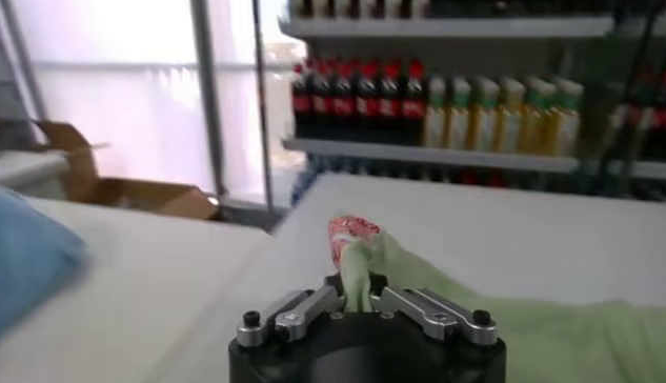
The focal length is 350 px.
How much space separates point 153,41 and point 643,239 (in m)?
2.071

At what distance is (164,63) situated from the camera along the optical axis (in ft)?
5.978

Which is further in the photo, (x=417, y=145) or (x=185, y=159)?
(x=185, y=159)

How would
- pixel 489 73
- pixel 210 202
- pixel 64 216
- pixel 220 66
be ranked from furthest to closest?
pixel 210 202, pixel 220 66, pixel 489 73, pixel 64 216

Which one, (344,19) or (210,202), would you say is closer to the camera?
(344,19)

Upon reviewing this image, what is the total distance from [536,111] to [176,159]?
1.859 m

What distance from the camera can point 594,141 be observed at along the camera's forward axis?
0.897m

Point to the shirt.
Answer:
[544,337]

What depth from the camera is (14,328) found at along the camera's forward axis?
1.049 ft

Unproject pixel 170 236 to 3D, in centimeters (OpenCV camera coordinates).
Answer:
(-21.9, 6.1, 46.7)

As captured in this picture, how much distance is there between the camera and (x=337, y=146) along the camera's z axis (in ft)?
3.635

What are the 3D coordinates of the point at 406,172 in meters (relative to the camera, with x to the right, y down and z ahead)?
(0.274, -0.072, 1.288)

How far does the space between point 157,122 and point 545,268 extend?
81.41 inches

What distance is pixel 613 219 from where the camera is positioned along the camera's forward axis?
50.6 centimetres

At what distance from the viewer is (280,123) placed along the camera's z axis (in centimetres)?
173.0

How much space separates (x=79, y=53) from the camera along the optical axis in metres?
1.891

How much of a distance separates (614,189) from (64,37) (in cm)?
253.7

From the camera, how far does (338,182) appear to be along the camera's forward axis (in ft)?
2.094
